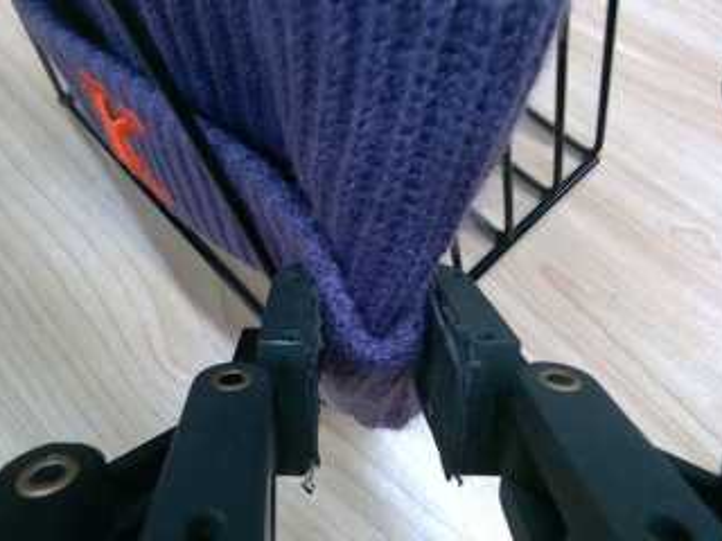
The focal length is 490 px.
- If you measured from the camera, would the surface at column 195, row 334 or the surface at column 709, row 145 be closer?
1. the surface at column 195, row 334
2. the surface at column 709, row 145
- 1. the surface at column 195, row 334
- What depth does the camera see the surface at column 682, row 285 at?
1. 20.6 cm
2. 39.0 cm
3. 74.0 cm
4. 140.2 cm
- 1. 20.6 cm
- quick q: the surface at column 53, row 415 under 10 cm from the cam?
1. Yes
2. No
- 2. No
